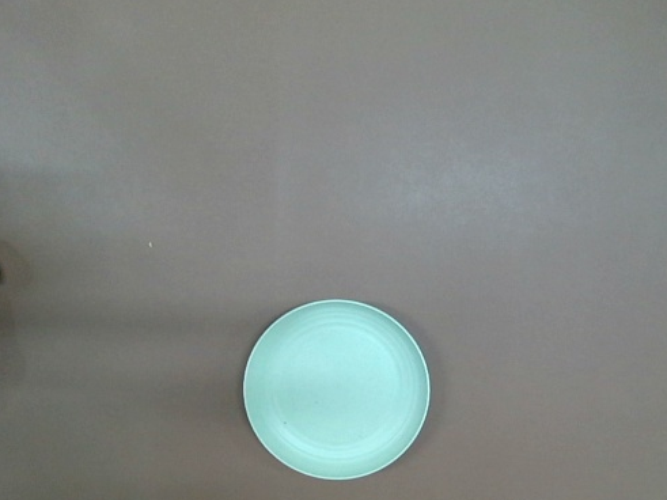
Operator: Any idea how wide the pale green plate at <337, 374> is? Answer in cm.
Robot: Around 22.2 centimetres across.
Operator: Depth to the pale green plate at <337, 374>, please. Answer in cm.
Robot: Roughly 64.7 centimetres.
